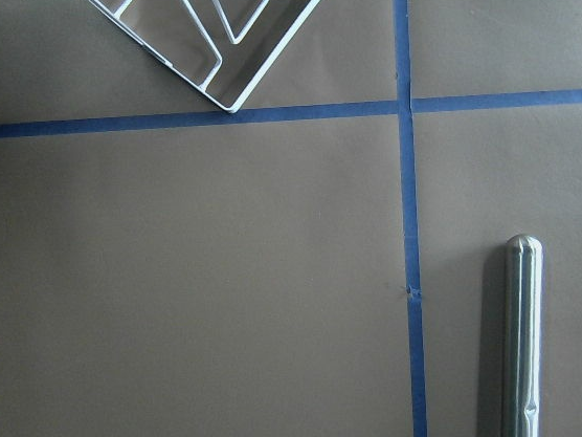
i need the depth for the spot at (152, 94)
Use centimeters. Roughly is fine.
35 cm

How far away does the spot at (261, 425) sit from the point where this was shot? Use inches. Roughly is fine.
14 in

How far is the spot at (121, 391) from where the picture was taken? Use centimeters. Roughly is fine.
36 cm

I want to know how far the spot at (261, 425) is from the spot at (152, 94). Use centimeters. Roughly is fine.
25 cm

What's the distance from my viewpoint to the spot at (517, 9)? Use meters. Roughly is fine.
0.33 m

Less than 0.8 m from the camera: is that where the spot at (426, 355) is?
Yes

